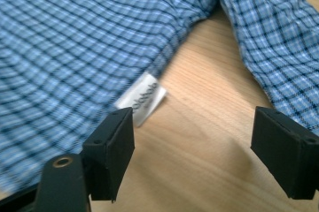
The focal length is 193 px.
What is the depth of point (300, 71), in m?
0.140
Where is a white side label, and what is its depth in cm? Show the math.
Pixel: (142, 99)
Opposite edges: (129, 87), (154, 110)
Span in the image = √((154 − 129)² + (110 − 87)²) = 34 px
Real span ≈ 2.4 cm
Depth = focal length × real span ÷ span in the image = 193 × 2.4 ÷ 34 = 13.6 cm
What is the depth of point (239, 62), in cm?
15.4
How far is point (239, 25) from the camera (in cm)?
15.2
